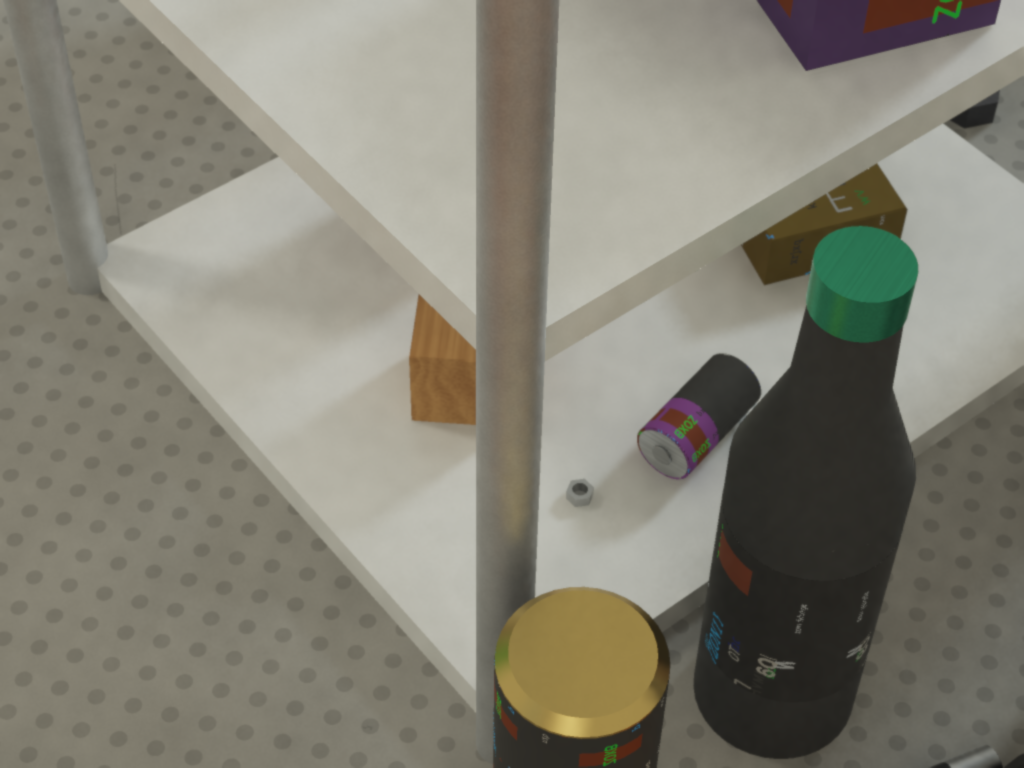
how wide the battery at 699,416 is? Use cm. Best guess: 2.5 centimetres.
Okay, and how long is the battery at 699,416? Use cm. Around 5.6 centimetres long.
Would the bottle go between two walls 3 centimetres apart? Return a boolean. false
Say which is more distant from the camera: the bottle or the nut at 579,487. The nut is further away.
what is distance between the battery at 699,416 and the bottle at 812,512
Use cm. Around 16.5 centimetres, point to point.
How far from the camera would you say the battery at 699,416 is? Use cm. The battery at 699,416 sits about 77.8 centimetres away.
